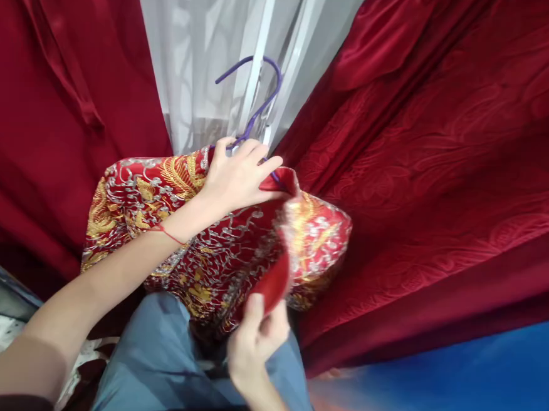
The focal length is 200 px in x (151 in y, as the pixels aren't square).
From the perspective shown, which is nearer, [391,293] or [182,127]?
[391,293]

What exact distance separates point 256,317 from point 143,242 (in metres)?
0.165

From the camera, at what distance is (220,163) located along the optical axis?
0.228 m

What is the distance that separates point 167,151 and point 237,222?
0.338 meters

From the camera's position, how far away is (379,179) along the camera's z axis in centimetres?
30.3

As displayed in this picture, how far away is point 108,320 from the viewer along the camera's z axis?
62.4cm

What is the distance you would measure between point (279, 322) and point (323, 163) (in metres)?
0.293

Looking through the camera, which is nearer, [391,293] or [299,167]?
[391,293]

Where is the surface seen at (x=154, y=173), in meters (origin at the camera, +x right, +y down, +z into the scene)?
(-0.171, -0.063, 0.251)

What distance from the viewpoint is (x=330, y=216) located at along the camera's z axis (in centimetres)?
29.9

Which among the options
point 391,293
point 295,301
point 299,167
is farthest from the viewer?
point 295,301

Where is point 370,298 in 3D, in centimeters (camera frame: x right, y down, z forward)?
(12.8, 17.6, 32.8)

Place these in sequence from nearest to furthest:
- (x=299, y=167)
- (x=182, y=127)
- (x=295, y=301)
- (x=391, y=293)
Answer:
(x=391, y=293) < (x=299, y=167) < (x=182, y=127) < (x=295, y=301)

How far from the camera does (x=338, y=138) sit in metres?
0.317

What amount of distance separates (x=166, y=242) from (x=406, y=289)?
0.979 ft

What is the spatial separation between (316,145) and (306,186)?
0.088m

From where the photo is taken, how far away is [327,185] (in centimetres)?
36.0

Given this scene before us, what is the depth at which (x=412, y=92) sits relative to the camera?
0.851 feet

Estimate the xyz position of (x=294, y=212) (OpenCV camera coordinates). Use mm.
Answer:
(20, 11, 233)

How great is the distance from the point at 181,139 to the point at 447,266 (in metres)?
0.573

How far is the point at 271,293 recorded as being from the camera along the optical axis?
0.221m

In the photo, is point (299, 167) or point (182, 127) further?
point (182, 127)

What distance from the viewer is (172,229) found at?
0.204 meters
